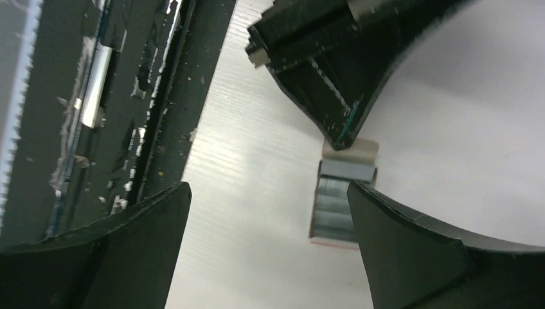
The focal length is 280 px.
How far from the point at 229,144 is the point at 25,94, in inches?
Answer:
Measured point to point, the point at 25,94 and the point at 229,144 are 7.3 in apart.
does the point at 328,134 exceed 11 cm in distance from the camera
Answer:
Yep
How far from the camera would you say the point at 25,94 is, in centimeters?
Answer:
The camera sees the point at 25,94 at a depth of 23.9 cm.
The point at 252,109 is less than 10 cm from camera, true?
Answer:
Nope
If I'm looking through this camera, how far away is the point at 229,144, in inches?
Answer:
The estimated depth of the point at 229,144 from the camera is 8.9 in.
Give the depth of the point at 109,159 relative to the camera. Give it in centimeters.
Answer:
From the lens, the point at 109,159 is about 23.8 cm away.
